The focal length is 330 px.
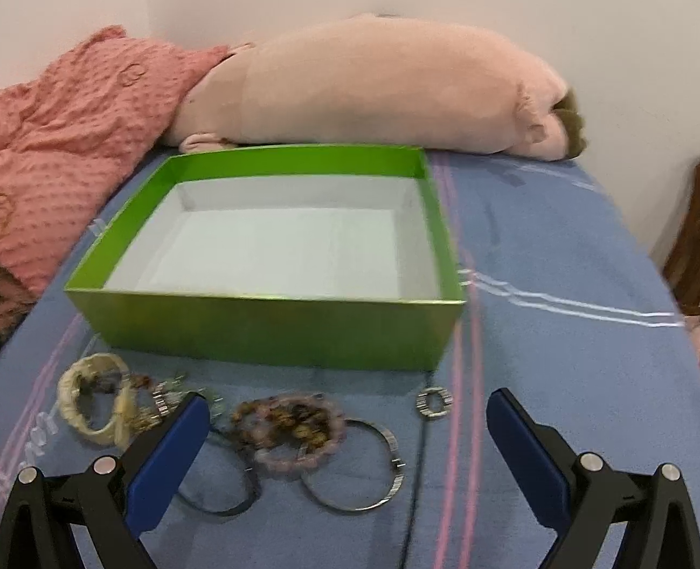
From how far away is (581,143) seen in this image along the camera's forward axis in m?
0.466

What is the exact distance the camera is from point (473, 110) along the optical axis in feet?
1.268

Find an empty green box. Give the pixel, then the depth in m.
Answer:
(269, 333), 0.195 m

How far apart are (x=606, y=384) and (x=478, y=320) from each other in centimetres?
12.9

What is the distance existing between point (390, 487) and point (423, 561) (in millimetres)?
51

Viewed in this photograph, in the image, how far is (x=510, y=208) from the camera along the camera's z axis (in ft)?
1.222

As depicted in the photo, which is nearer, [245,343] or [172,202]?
[245,343]

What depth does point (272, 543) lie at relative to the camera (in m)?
0.140

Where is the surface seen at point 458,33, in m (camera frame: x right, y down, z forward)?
(0.160, -0.377, 0.371)

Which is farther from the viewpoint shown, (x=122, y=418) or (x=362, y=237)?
(x=362, y=237)

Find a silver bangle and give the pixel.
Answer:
[355,508]

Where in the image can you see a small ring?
(423, 403)

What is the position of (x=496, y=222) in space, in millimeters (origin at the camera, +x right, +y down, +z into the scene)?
(167, -72, 350)

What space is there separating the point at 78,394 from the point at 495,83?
1.848 feet

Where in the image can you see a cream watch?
(70, 406)

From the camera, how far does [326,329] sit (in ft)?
0.619

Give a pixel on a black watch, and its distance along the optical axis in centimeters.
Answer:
(218, 509), 15.1 centimeters

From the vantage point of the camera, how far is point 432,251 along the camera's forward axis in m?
0.247

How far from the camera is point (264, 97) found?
416mm

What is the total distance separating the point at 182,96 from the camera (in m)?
0.448

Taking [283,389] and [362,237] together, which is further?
[362,237]

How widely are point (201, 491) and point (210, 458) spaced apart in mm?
23

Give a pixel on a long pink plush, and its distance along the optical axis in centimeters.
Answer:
(382, 93), 38.8 centimeters
